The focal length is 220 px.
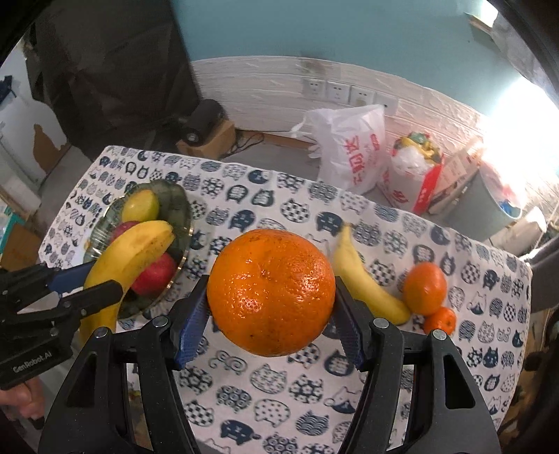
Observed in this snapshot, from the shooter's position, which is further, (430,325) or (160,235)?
(430,325)

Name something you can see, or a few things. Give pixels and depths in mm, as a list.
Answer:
- big orange (271, 292): 83 mm
- small mandarin (441, 320): 188 mm
- table (349, 391): 196 mm

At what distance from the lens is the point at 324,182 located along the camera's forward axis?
0.735m

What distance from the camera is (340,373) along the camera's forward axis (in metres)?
0.210

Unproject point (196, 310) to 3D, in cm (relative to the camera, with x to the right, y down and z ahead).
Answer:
(-3.2, 3.7, 8.6)

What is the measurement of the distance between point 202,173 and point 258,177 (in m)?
0.108

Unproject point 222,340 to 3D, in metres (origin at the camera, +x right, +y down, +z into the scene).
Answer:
(-0.058, 0.138, 0.230)

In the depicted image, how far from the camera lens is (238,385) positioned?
20.6 centimetres

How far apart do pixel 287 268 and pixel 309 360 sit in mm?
202

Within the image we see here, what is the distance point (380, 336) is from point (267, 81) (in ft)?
2.868

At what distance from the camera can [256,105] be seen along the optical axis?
822 mm

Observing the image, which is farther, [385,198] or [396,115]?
[385,198]

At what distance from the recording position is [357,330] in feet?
0.234

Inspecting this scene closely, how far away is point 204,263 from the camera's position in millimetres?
287

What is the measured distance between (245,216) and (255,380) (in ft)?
0.730

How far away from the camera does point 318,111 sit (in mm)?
613

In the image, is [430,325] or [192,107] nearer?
[430,325]

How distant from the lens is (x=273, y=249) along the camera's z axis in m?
0.094
